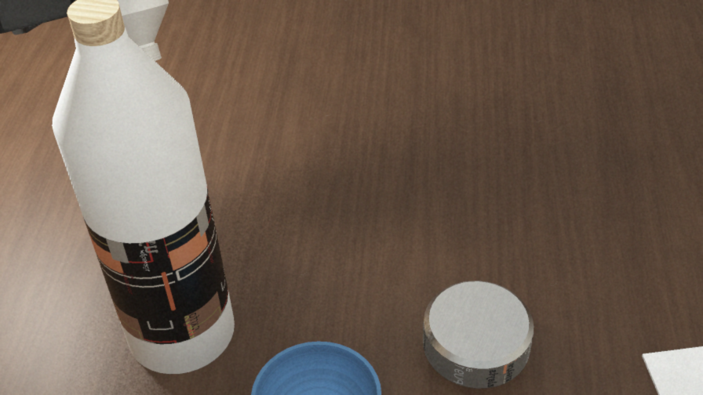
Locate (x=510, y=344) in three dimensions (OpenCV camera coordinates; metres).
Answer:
(0.120, 0.111, 0.689)

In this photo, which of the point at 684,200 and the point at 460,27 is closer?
the point at 684,200

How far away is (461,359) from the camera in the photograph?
68.2 centimetres

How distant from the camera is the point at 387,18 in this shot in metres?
1.061

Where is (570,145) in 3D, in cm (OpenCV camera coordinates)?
(21.6, -5.1, 89.6)

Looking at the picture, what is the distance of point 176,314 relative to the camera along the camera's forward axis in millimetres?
671

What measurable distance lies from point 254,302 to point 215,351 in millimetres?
62

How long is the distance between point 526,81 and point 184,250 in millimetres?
479

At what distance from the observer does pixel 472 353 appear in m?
0.685

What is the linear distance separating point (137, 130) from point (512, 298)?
329 mm

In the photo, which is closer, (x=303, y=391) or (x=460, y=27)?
(x=303, y=391)

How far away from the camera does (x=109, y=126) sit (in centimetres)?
55.1

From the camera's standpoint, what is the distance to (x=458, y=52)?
3.311 ft

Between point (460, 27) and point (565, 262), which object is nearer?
point (565, 262)

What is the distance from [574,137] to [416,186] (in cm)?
17.3

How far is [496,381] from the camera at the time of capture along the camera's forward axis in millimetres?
693

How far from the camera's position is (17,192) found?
2.869 feet
